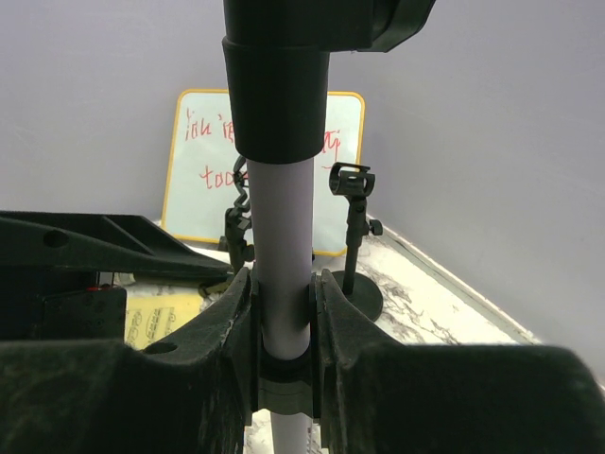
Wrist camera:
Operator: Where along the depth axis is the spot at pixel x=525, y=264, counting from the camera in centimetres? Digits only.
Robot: 51.7
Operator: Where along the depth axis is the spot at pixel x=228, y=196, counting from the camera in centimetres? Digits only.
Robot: 65.9
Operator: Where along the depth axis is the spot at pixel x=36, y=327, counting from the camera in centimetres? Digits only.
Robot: 18.2
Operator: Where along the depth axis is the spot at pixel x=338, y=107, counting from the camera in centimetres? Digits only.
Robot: 63.0
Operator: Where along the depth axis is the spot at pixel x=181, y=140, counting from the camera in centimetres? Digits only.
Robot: 68.3
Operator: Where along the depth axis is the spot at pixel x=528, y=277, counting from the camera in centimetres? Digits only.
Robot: 51.8
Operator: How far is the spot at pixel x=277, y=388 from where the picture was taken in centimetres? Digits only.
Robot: 13.3
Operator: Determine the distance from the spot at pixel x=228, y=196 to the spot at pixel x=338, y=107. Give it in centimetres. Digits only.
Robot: 24.6
